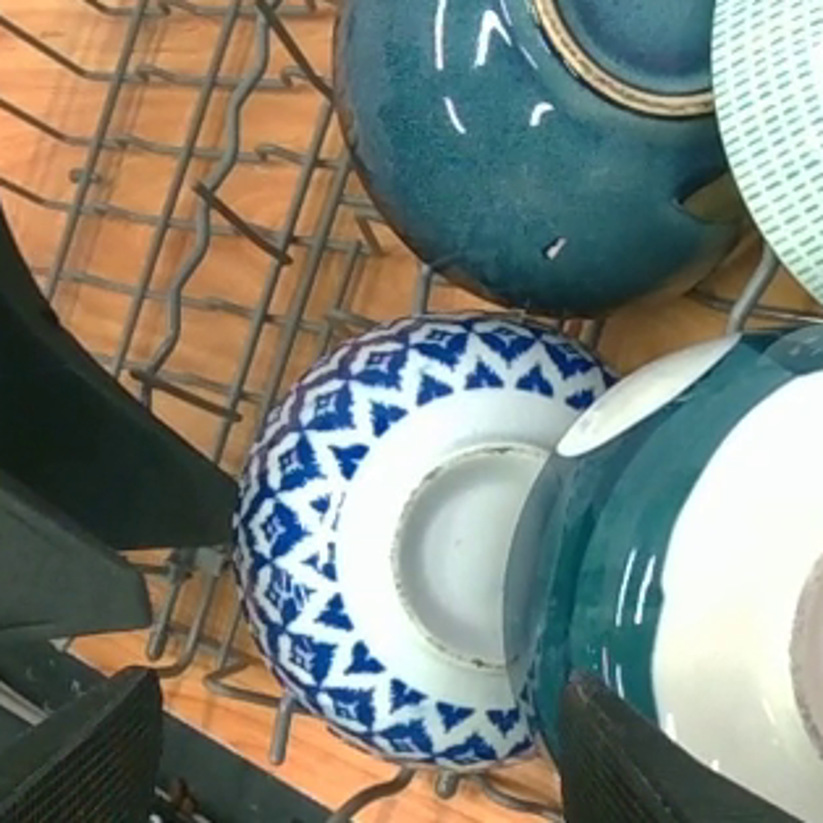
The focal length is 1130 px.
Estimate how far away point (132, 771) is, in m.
0.13
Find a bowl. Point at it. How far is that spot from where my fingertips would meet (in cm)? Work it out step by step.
Where the fingertips would meet: at (356, 692), depth ~ 14.9 cm
Bowl: at (407, 439), depth ~ 24.1 cm
Forward = object depth - fingertip depth = 24.1 - 14.9 = 9.2 cm
Right of the fingertips ~ 0.7 cm
Down from the fingertips ~ -4.2 cm
Total distance = sqrt(forward**2 + right**2 + down**2) = sqrt(9.2**2 + 0.7**2 + (-4.2)**2) = 10.1 cm
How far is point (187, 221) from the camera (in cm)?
43.6
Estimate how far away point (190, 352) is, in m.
0.43
